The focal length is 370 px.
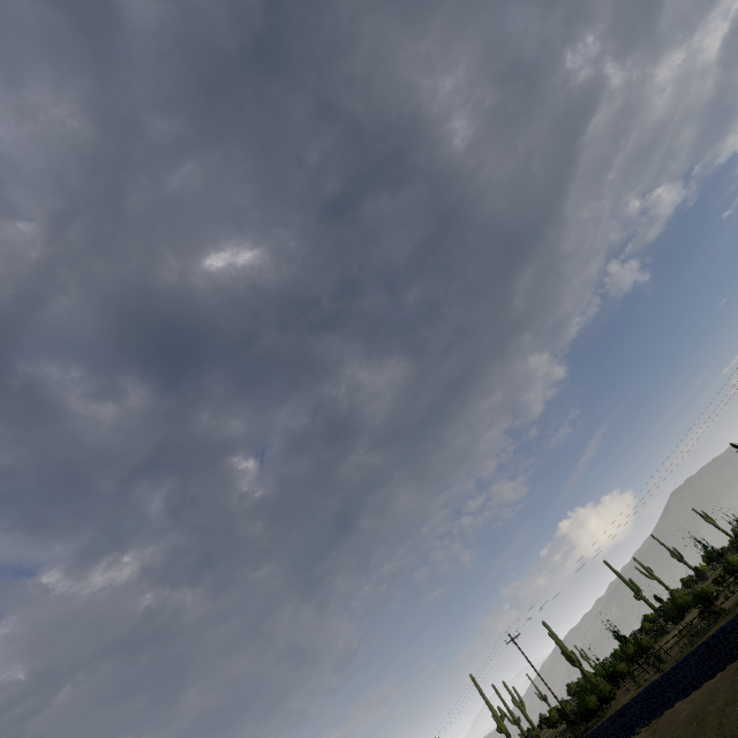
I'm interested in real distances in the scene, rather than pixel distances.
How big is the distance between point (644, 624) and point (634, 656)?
1773 cm

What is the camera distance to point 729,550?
177 feet

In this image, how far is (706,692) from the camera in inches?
615

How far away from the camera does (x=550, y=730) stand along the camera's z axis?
174 feet

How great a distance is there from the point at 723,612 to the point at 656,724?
40.4 ft

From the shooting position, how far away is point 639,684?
2731cm

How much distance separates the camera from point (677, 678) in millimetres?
20500

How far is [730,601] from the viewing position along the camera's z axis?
25.8m

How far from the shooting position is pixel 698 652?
71.1 ft

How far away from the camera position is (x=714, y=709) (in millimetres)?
13664

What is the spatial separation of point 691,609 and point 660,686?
22753mm

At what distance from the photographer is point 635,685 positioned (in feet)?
90.1

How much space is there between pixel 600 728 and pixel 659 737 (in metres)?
15.3

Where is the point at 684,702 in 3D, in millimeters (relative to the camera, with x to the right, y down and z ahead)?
(14249, 15083, 16672)

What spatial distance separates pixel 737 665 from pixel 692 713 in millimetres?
2692

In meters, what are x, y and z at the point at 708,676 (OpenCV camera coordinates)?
(15.30, 13.85, 16.62)

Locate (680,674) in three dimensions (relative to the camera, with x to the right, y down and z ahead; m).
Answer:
(17.54, 17.15, 20.75)
